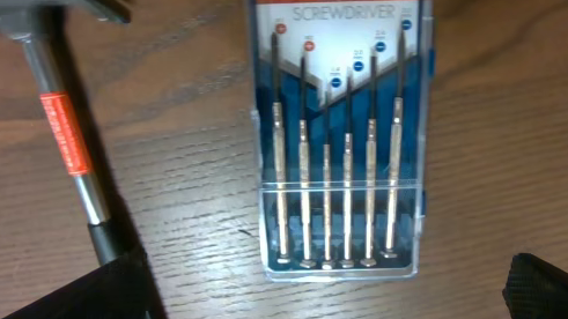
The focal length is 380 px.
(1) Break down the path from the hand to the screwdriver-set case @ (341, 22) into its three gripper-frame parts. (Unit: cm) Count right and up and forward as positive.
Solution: (0.7, 5.4, 8.6)
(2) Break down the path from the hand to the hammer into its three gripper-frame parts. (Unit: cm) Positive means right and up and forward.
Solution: (-11.7, 6.1, 7.4)
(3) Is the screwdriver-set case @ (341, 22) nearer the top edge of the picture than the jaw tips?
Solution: yes
